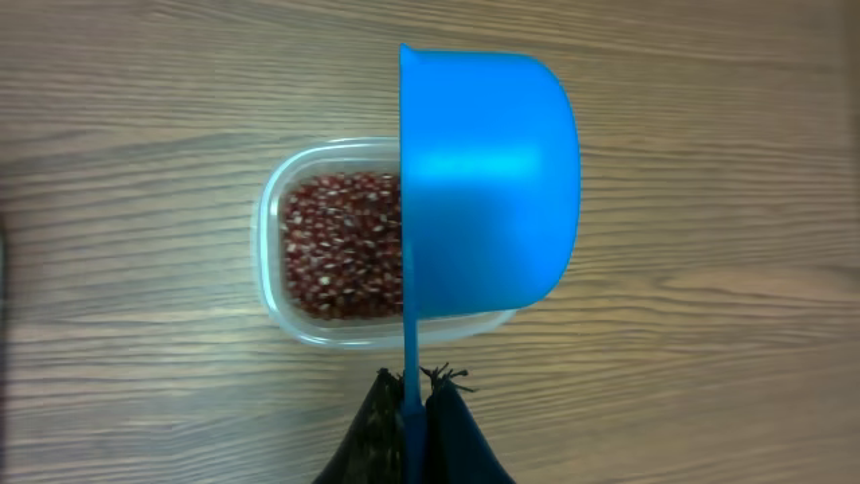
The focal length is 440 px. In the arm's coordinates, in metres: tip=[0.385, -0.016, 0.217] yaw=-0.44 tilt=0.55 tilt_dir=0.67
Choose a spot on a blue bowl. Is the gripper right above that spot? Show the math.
Blue bowl: pixel (488, 128)
Where the gripper would land: (352, 314)
Gap right in the image ≈ 0.014 m
Gap up in the image ≈ 0.060 m
Image right, in the arm's axes = (cos(yaw), sin(yaw)) = (cos(-0.44), sin(-0.44)) = (0.905, -0.426)
Image up, in the arm's axes = (-sin(yaw), cos(yaw)) = (0.426, 0.905)
Move = gap right · image right + gap up · image up = 0.014 · (0.905, -0.426) + 0.060 · (0.426, 0.905) = (0.038, 0.048) m
Target = tip + move = (0.385, -0.016) + (0.038, 0.048) = (0.423, 0.032) m
Length of the move = √(0.038² + 0.048²) = 0.061 m
Lined up (within 0.02 m)? 0.061 ≥ 0.02, so no
